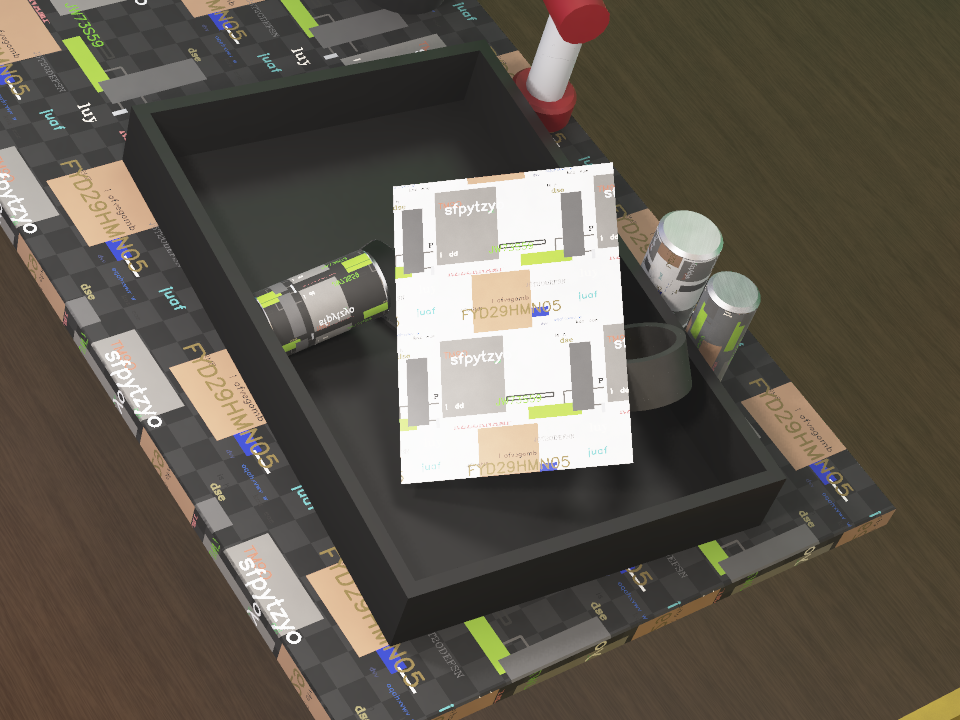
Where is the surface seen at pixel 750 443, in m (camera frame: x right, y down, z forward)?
(0.251, 0.077, 2.088)

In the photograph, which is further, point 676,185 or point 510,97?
point 676,185

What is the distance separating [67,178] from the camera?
2199 millimetres

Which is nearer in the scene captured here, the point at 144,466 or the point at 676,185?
the point at 144,466

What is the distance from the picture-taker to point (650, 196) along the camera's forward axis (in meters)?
3.751

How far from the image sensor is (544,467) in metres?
2.013

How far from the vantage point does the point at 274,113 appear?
2267 mm

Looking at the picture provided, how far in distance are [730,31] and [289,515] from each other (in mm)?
2288

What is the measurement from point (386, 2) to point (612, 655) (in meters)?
1.087

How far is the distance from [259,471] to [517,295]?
0.287 metres

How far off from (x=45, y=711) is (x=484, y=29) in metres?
1.059

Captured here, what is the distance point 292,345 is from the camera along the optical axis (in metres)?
2.075

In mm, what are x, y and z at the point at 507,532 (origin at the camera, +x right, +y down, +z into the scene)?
(25, 157, 2046)

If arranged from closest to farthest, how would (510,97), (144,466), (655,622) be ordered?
(655,622)
(510,97)
(144,466)

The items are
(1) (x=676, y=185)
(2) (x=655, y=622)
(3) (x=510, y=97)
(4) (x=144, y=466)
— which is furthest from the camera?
(1) (x=676, y=185)

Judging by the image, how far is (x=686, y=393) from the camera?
6.787 feet

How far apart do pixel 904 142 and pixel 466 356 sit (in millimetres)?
2114

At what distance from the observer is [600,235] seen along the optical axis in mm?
2084

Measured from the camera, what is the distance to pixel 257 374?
80.99 inches

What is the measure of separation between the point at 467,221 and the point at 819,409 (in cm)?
153.4

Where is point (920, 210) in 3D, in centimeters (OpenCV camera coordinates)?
(76.1, -25.8, 389.0)

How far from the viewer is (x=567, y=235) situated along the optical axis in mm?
2090
